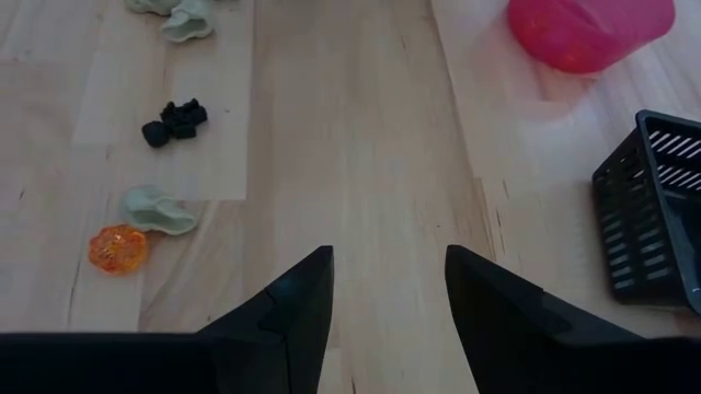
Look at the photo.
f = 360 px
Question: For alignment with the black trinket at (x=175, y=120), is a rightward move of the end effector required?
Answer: no

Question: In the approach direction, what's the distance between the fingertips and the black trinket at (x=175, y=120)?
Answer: 10.4cm

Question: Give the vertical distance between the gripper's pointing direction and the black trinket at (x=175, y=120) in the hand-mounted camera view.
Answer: 2.6cm up

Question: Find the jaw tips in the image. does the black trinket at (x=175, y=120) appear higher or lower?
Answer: higher

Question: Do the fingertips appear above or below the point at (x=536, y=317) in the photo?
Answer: above

